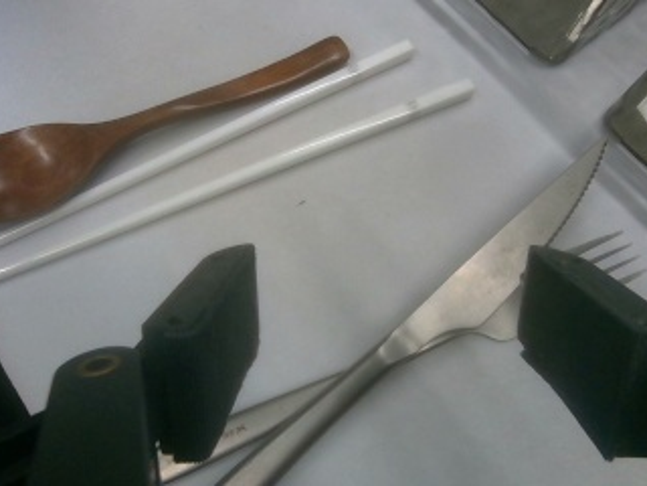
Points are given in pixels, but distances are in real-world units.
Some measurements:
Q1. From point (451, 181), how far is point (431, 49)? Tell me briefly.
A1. approx 70 millimetres

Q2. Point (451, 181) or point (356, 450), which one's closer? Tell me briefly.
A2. That would be point (356, 450).

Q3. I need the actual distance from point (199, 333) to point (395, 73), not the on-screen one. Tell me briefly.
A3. The distance is about 175 millimetres.

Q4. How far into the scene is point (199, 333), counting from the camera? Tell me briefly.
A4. Roughly 70 millimetres.

